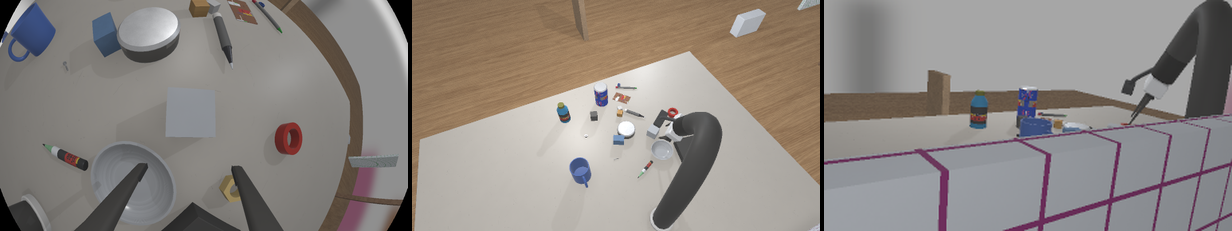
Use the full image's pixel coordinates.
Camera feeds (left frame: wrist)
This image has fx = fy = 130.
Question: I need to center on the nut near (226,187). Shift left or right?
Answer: Should be right.

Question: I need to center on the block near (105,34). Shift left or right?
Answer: Should be left.

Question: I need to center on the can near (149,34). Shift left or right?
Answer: Should be left.

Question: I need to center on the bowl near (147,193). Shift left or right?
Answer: Should be left.

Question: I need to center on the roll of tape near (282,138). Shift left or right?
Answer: Should be right.

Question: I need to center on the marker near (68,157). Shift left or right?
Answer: Should be left.

